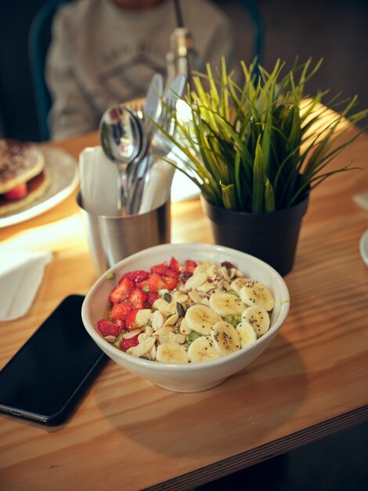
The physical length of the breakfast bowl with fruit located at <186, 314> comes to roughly 17.3 centimeters.
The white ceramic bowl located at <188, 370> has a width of 16.6 centimeters.
